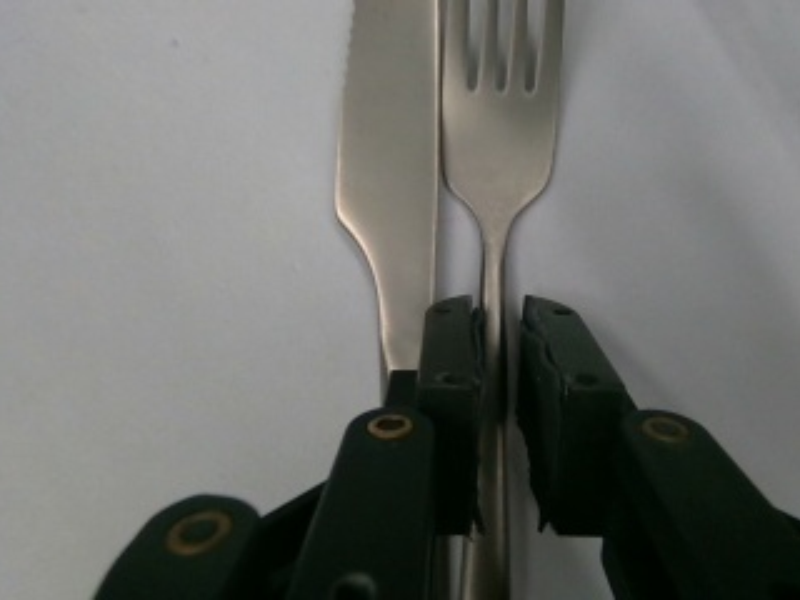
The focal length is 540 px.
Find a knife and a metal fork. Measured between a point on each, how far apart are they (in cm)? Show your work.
Knife: at (388, 118), depth ≈ 11.2 cm
Metal fork: at (498, 98), depth ≈ 11.1 cm
Gap across the image ≈ 2.3 cm
Depth gap = 11.2 - 11.1 = 0.1 cm
Total distance = √(gap across the image² + depth gap²) = √(2.3² + 0.1²) = 2.3 cm
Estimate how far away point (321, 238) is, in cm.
11.3
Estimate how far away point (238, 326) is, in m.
0.112
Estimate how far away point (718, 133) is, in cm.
11.1
